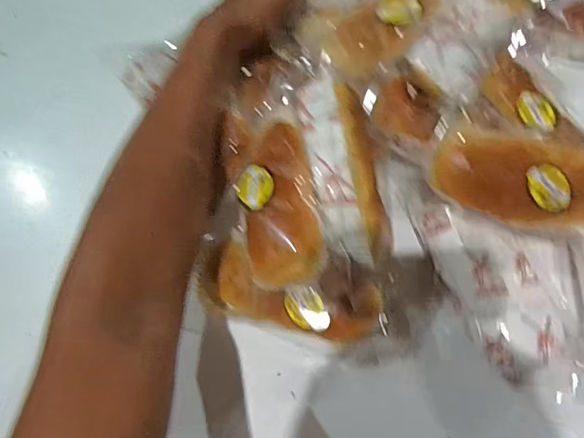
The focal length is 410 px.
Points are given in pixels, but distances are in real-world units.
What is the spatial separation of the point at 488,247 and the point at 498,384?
0.11 meters

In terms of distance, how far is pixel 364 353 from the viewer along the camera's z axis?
0.34 meters

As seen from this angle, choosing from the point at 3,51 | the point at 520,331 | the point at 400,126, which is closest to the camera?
the point at 520,331

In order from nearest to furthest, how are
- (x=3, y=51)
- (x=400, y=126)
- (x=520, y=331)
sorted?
(x=520, y=331) < (x=400, y=126) < (x=3, y=51)

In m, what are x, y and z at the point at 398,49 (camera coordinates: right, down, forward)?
(0.083, -0.137, 0.340)

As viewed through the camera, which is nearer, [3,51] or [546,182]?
[546,182]

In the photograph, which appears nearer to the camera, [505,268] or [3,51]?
[505,268]

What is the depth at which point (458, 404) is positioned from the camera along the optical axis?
1.125 feet

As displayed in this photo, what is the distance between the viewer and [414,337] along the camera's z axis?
14.01 inches

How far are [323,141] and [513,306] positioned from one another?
18.7 centimetres

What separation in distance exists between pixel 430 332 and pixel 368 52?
0.779 ft

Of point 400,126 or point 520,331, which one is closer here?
point 520,331

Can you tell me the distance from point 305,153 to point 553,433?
0.28 m

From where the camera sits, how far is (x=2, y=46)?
42.5 centimetres

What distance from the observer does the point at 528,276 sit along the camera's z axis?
0.34 m

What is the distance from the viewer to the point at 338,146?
0.29 metres

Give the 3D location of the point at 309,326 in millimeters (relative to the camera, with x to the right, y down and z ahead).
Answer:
(11, 81, 316)

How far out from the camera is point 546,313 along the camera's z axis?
0.33m

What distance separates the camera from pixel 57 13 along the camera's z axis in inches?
18.18

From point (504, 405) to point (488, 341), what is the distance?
5.9cm

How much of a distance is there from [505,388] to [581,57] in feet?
1.11

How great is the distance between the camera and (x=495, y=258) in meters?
0.34

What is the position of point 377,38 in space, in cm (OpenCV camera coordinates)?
(6.8, -14.9, 34.4)
